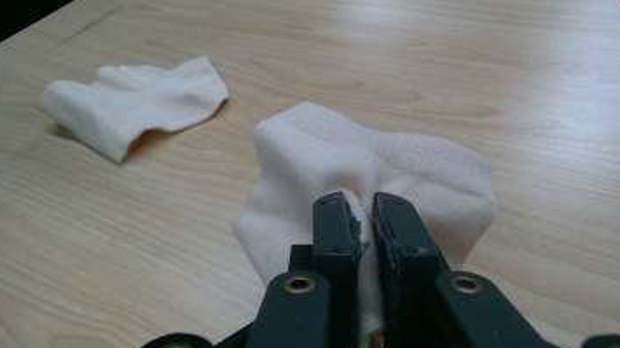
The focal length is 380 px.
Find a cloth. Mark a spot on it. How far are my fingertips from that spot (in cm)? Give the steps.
Where the fingertips would meet: at (359, 226), depth: about 11.2 cm
Cloth: at (138, 98), depth: about 26.4 cm
Ahead = object depth - fingertip depth = 26.4 - 11.2 = 15.2 cm
Right of the fingertips: about -14.2 cm
Down from the fingertips: about -8.0 cm
Total distance = sqrt(ahead^2 + right^2 + down^2) = sqrt(15.2^2 + (-14.2)^2 + (-8.0)^2) = 22.3 cm
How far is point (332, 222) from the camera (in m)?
0.086
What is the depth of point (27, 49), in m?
0.362
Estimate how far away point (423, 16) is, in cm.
31.4
